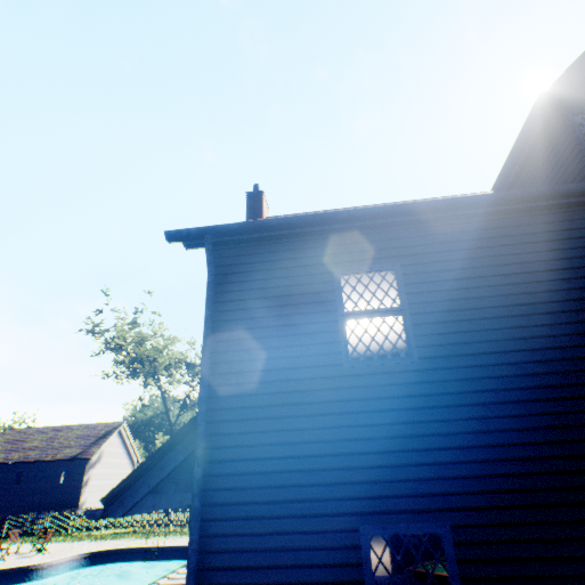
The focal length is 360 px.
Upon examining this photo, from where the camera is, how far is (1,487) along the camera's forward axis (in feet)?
130

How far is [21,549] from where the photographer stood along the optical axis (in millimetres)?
21196

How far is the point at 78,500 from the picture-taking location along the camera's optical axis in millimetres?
37893

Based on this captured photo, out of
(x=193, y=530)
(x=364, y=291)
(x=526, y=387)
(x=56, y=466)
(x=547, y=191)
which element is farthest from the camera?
(x=56, y=466)

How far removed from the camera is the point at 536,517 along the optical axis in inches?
159

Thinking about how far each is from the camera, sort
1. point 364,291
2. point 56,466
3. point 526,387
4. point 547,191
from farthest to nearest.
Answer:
point 56,466, point 364,291, point 547,191, point 526,387

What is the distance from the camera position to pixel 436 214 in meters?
5.83

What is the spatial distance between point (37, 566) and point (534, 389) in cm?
2240

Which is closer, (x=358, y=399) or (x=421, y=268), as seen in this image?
(x=358, y=399)

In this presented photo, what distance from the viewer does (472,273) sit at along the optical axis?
5.47m

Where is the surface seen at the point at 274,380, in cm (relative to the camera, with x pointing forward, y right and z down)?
(516, -25, 125)

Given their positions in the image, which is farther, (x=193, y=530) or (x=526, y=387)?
(x=526, y=387)

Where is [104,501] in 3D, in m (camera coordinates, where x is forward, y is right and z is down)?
(4.77, -2.47, 2.75)

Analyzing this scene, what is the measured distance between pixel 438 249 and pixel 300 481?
156 inches

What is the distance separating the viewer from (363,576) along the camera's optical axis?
4025 millimetres

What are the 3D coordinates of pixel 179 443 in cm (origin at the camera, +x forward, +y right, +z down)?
(503, -156, 209)

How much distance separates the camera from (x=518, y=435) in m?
4.43

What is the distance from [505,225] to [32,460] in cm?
5084

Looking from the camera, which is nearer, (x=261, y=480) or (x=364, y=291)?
(x=261, y=480)

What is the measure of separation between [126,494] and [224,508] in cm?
140

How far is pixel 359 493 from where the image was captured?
4.39 meters

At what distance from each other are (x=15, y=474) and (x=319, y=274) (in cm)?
5017

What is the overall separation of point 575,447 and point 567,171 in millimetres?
5150
